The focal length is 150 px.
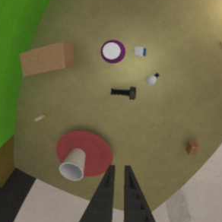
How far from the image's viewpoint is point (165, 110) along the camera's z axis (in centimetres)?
41.8

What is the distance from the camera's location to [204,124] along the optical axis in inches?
16.59

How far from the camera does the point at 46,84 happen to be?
0.416 meters

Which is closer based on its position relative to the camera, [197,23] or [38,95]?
[197,23]

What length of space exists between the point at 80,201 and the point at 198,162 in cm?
166.1

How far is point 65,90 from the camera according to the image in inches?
16.52

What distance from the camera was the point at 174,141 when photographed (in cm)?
45.4

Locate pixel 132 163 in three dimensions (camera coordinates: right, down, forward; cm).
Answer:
(7.7, 18.5, 49.9)

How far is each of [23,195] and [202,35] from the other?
1.483 meters

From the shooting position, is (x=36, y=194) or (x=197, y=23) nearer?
(x=197, y=23)

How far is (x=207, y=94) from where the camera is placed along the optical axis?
38.6cm

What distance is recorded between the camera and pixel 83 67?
0.392 meters

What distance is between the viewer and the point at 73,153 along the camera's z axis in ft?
1.489

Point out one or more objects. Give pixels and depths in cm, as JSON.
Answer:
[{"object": "cup", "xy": [72, 169], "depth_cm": 46.0}, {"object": "box", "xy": [47, 58], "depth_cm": 31.6}, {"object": "bulb", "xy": [152, 79], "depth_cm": 36.5}, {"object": "plate", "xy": [91, 149], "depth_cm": 48.4}, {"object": "bolt", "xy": [130, 92], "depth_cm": 37.7}, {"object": "bottle", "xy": [112, 51], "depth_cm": 24.2}]

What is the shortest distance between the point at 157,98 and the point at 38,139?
43.5 centimetres

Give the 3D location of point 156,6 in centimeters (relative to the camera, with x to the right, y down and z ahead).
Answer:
(11.7, -28.4, 31.3)

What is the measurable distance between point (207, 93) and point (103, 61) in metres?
0.325
